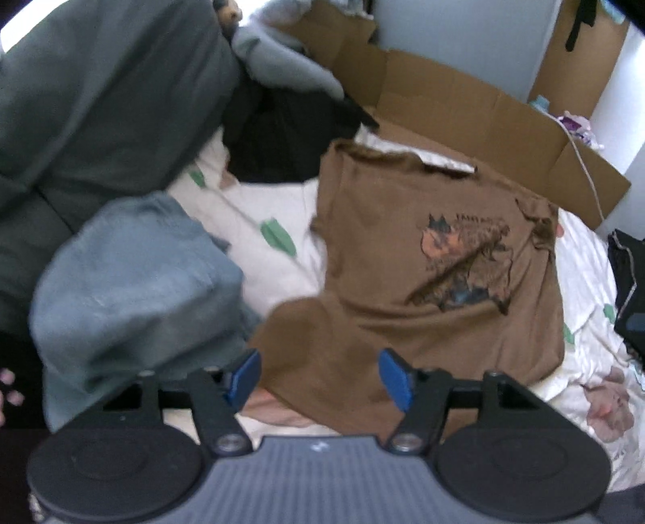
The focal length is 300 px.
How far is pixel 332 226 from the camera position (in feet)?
1.366

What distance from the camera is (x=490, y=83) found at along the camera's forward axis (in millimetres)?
546

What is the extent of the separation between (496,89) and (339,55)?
1.291 feet

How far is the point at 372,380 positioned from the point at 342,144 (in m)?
0.388

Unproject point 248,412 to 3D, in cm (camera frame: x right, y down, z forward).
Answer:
(-7.9, 14.0, 29.4)

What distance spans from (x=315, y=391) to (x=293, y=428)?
0.157 ft

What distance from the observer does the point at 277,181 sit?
1.568ft

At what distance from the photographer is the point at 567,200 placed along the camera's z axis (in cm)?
58.5

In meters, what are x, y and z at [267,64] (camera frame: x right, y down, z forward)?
(-0.100, -0.389, 0.433)

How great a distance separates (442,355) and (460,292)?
108 millimetres

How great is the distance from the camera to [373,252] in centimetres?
42.2

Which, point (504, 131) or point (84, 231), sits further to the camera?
point (504, 131)

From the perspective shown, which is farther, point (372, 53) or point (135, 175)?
point (372, 53)

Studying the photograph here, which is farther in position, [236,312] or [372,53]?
[372,53]

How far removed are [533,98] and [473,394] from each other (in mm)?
861

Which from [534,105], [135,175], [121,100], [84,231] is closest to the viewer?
[84,231]

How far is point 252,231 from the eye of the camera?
42.3cm

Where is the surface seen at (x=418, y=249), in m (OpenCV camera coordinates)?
(0.146, -0.048, 0.442)

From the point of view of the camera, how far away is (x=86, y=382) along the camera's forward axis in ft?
0.712

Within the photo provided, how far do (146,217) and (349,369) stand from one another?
0.303 metres

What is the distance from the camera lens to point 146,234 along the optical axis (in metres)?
0.285

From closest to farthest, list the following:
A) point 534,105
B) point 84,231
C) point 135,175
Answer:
point 84,231 < point 135,175 < point 534,105

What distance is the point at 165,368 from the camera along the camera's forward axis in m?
0.265
